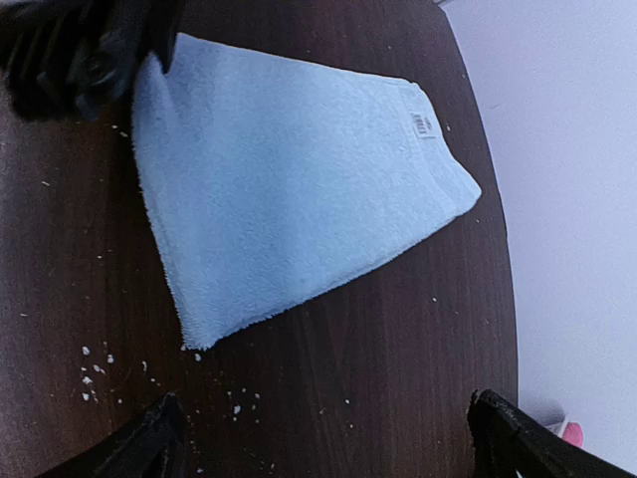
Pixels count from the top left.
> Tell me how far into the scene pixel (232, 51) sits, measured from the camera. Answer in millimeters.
215
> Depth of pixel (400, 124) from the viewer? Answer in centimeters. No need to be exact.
32
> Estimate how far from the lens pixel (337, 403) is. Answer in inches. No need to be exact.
9
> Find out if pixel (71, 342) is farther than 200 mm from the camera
no
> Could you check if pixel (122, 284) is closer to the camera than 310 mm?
yes
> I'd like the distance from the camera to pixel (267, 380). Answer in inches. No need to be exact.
8
